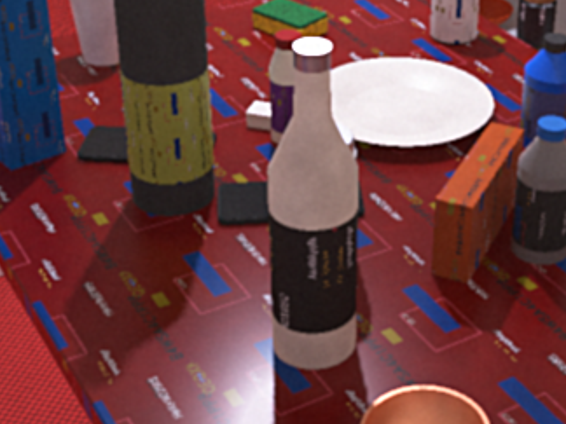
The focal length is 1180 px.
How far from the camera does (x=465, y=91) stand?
4.889ft

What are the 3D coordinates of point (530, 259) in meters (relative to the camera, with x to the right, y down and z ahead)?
(0.252, 0.049, 1.198)

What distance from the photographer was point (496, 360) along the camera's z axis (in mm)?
1077

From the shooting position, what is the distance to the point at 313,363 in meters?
1.074

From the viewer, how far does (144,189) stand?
4.207 feet

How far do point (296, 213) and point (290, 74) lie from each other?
0.402 m

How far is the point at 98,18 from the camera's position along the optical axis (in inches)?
60.87

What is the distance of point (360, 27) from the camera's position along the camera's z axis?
1.687 metres

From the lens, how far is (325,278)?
1.024 metres

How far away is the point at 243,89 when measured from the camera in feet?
5.018

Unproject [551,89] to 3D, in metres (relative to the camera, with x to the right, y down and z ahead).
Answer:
(0.307, -0.140, 1.333)
